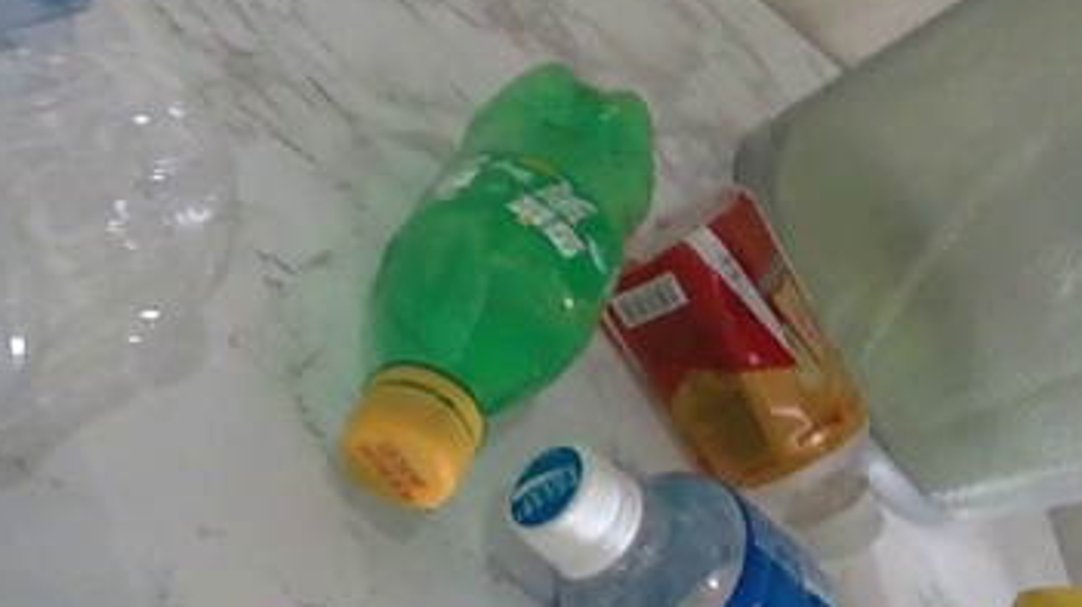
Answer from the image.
Measured in 3D, the distance from the yellow cap at (411, 439) to the bin at (1071, 260) is 29.5 cm.
The physical width of the yellow cap comes out to 2.8 cm.
In this photo, of the yellow cap and the bin, the more distant one is the bin.
